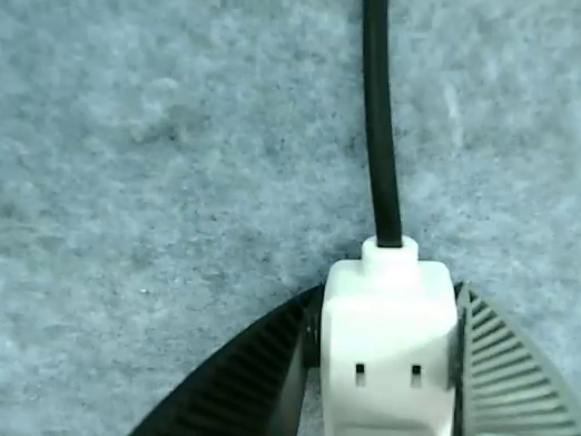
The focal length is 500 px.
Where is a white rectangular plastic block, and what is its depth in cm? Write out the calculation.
Pixel: (390, 312)
Edge pixels: (321, 354), (449, 359)
Apparent span = sqrt((449 - 321)^2 + (359 - 354)^2) = 128 px
Real span ≈ 2.8 cm
Distance from the camera = focal length * real span / apparent span = 500 * 2.8 / 128 = 10.9 cm
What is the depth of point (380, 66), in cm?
10.1
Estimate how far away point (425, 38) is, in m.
0.107
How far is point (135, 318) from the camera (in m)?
0.141
